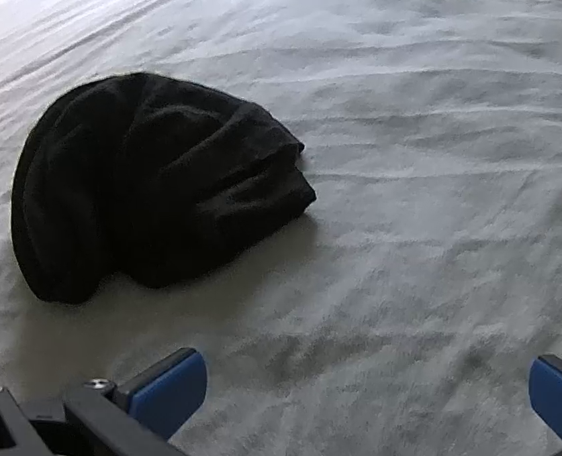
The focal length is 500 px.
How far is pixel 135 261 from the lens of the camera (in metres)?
0.25

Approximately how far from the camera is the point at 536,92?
327 millimetres

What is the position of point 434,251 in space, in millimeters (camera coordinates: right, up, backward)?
(76, -12, -239)

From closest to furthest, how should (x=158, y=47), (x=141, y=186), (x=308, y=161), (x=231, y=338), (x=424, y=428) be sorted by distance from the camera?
(x=424, y=428)
(x=231, y=338)
(x=141, y=186)
(x=308, y=161)
(x=158, y=47)

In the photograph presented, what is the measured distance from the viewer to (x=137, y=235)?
249mm

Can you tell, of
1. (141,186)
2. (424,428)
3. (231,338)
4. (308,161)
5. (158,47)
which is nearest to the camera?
(424,428)

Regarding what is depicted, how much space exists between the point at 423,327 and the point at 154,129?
0.17m

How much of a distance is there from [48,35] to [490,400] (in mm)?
716

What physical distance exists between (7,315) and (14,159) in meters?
0.18

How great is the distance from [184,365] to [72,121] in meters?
0.19

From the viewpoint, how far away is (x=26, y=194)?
0.800ft

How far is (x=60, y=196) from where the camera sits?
24.2 centimetres

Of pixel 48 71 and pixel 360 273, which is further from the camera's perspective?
pixel 48 71

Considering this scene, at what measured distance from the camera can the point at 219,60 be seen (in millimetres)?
445

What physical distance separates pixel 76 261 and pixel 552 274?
238 mm

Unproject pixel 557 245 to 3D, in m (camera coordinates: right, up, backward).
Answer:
(0.140, -0.009, -0.226)

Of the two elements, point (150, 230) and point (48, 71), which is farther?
point (48, 71)

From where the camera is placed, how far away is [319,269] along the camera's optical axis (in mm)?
243

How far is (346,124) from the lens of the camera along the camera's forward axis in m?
0.33

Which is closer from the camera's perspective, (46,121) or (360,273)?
(360,273)

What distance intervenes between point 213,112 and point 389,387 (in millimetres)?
184

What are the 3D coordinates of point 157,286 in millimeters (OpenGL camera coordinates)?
(-64, -30, -250)

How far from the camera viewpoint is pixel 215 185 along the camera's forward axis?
0.26m
